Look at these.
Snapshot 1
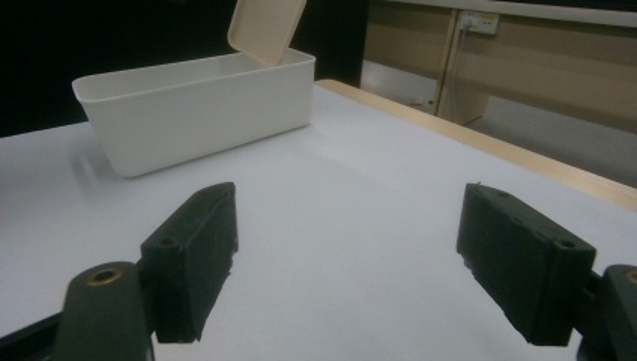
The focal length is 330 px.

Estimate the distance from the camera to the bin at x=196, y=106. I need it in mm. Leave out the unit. 360
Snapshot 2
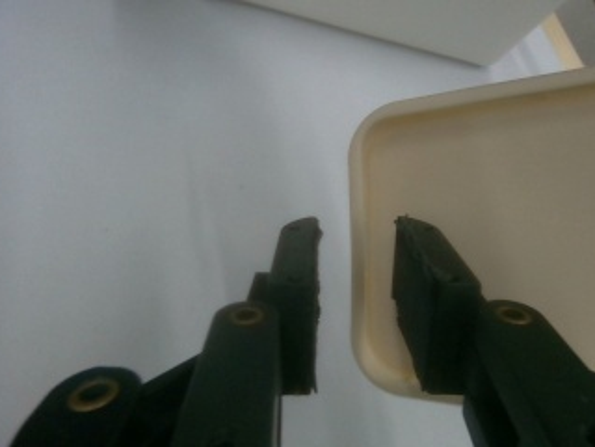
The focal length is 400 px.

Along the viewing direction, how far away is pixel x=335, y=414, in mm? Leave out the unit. 178
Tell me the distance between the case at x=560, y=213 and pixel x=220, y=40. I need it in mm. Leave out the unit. 221
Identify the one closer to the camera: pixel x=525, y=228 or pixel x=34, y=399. pixel x=525, y=228
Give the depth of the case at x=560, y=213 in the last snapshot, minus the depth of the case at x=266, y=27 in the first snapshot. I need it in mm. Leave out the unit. -319
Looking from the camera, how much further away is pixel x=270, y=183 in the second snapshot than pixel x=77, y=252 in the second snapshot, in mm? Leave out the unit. 47
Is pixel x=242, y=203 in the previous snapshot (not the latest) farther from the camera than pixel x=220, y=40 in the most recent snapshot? yes
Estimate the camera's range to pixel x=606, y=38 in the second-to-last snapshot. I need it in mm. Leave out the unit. 1202
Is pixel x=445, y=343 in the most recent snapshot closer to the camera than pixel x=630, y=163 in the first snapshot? yes
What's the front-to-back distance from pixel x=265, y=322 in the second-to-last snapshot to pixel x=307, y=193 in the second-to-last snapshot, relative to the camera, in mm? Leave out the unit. 121
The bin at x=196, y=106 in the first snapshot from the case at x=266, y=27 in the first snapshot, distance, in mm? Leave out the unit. 138
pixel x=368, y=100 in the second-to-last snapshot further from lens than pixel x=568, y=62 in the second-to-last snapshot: no
